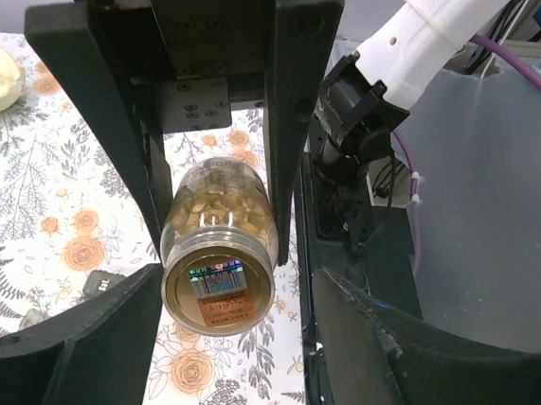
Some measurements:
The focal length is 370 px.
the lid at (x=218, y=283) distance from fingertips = 23 millimetres
